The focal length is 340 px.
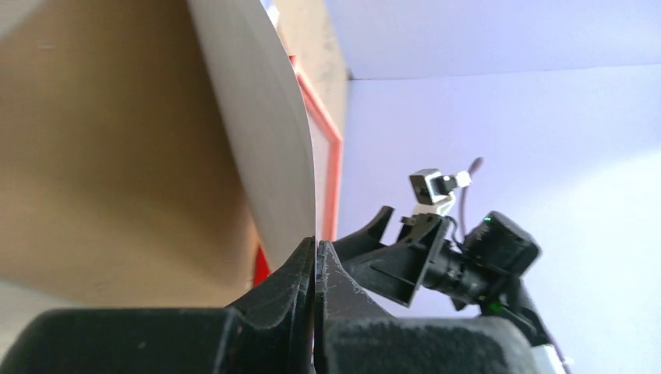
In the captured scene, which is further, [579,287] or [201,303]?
[579,287]

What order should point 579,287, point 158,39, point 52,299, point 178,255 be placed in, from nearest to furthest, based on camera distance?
point 52,299 < point 158,39 < point 178,255 < point 579,287

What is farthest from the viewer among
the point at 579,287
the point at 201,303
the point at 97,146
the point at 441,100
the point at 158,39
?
the point at 441,100

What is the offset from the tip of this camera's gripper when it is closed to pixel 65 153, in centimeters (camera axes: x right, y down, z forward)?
(-14.9, -4.5, 4.4)

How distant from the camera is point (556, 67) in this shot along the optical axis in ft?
2.881

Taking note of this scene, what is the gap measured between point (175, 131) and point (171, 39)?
7.4 cm

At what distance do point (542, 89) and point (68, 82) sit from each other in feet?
3.340

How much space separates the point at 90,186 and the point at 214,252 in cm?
15.2

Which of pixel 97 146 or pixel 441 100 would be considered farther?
pixel 441 100

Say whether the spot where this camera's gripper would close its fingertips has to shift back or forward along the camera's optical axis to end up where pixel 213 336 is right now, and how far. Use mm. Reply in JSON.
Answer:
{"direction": "back", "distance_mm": 117}

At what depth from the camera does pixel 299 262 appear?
109 mm

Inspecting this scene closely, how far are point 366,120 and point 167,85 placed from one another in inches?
29.94

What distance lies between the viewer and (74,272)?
0.658 ft

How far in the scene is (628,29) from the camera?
72.6 cm

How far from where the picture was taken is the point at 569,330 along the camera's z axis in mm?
751

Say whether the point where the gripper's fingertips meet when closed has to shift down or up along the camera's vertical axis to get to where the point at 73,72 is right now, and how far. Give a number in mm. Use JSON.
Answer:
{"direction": "up", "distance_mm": 94}

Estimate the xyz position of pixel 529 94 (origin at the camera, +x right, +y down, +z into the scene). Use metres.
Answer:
(0.522, -0.257, 0.894)

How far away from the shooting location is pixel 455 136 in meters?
0.912

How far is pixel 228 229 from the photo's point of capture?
364mm

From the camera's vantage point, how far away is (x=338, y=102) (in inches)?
33.33

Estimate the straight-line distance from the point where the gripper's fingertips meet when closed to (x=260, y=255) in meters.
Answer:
0.298

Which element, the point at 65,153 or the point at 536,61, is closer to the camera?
the point at 65,153

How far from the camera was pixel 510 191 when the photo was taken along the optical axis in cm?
84.7

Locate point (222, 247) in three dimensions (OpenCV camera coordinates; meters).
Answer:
(-0.120, 0.061, 0.355)

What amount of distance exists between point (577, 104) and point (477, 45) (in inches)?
12.29

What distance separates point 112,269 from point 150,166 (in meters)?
0.078

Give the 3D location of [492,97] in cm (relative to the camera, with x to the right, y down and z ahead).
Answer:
(43.0, -25.4, 91.5)
